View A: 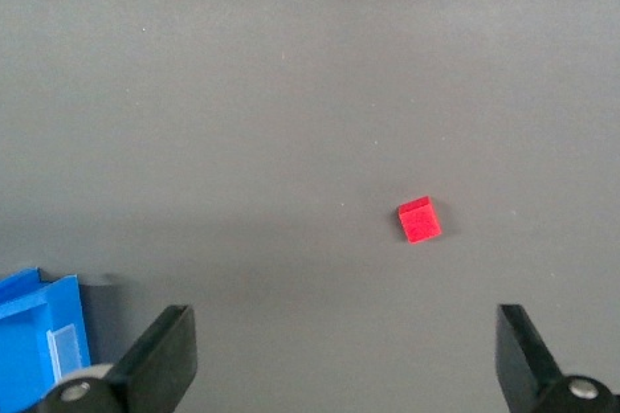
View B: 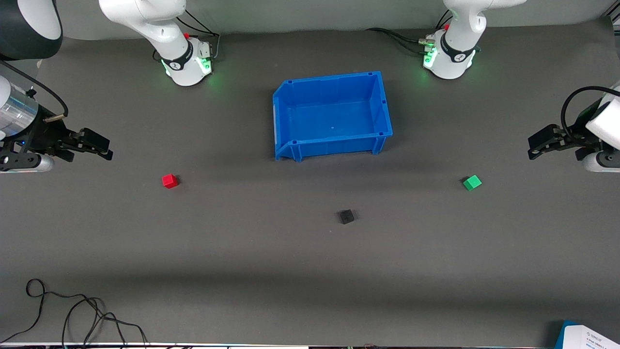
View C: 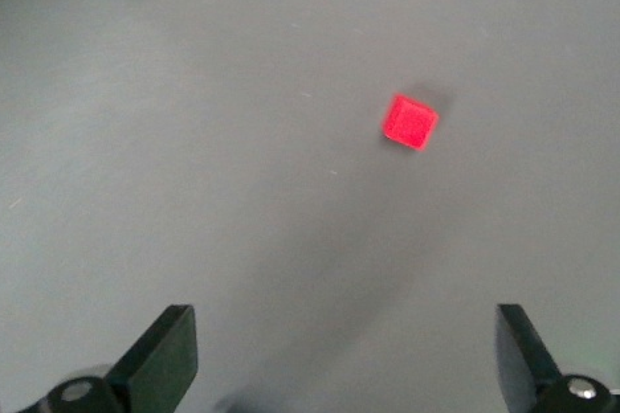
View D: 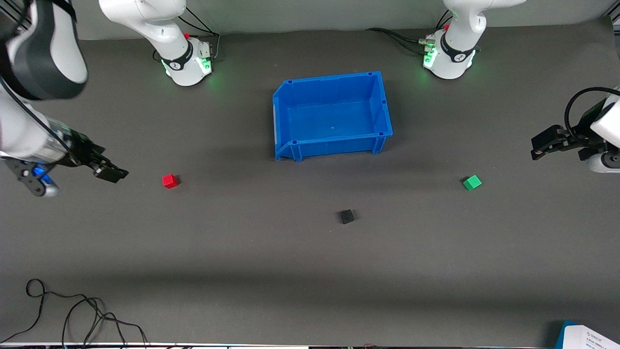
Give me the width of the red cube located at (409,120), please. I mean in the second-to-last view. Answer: 4.5 cm
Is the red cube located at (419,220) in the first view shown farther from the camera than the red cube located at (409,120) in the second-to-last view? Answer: yes
